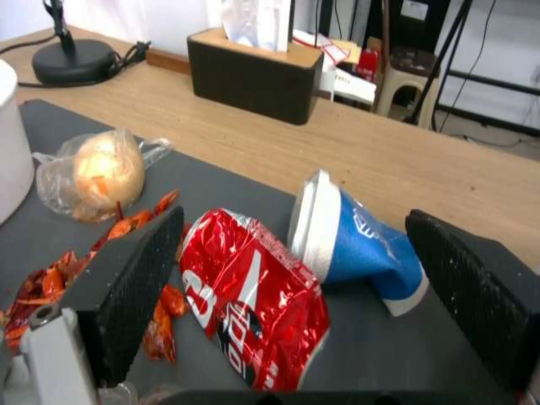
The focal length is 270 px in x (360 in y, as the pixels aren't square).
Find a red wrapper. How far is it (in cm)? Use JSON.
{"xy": [253, 293], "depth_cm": 21.7}
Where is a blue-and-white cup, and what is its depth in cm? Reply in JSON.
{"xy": [360, 248], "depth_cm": 21.4}
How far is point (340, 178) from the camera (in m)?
0.388
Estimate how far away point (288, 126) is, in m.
0.469
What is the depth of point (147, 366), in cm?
21.8
